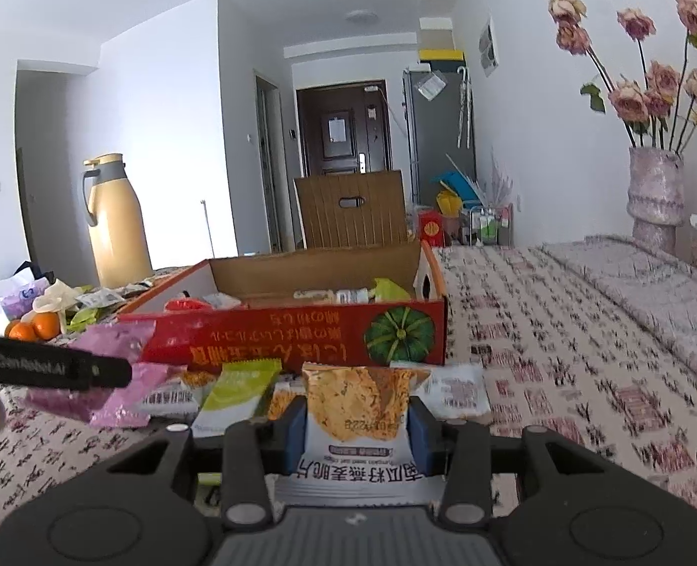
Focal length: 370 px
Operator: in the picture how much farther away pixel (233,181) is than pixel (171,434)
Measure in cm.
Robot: 280.3 centimeters
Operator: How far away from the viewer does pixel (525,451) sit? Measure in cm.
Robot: 7.3 centimeters
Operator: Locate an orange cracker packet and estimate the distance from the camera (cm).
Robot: (356,406), 13.4 centimeters
